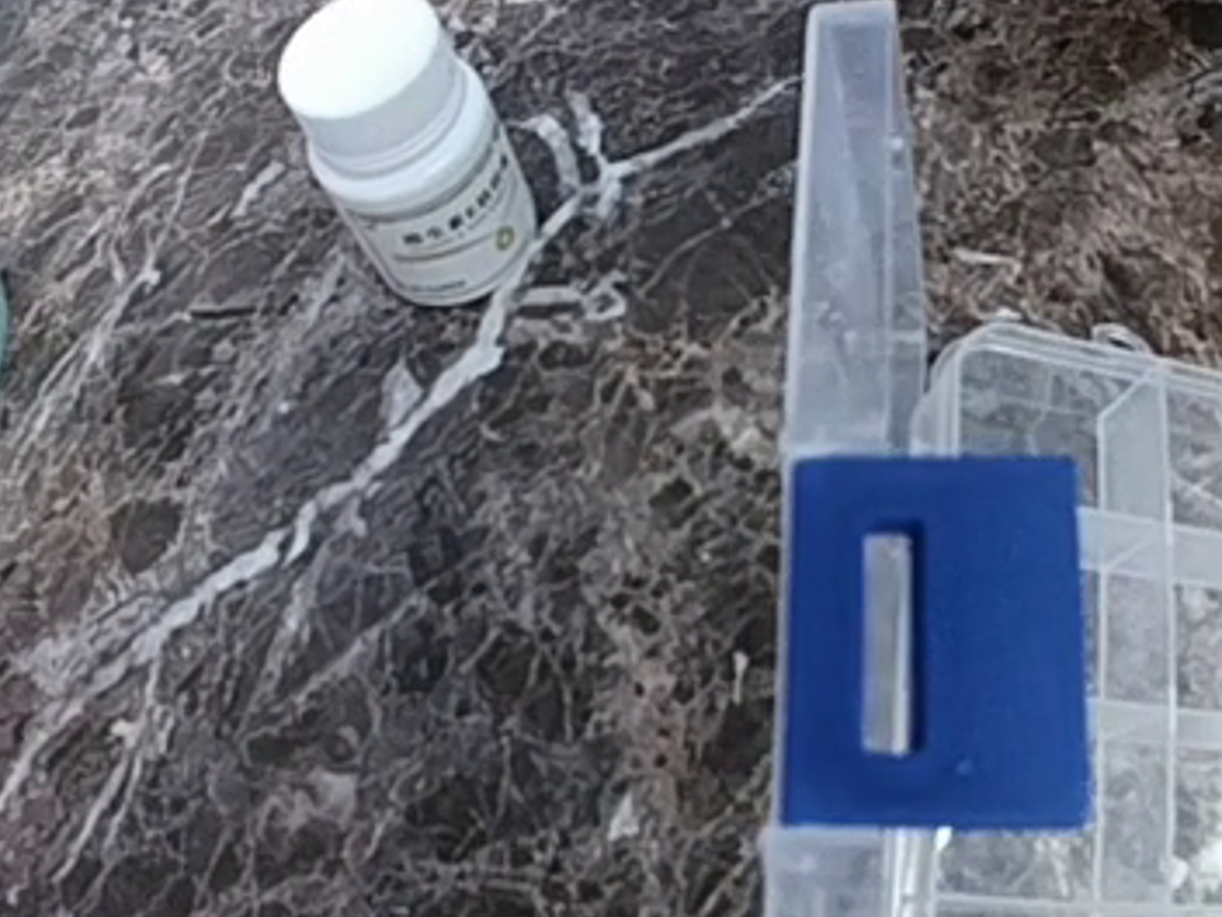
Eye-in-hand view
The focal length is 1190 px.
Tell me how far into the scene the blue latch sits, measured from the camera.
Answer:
Its depth is about 0.070 meters.
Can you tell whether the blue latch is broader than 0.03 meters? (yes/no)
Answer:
No
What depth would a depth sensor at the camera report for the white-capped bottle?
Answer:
It's about 0.185 meters away.
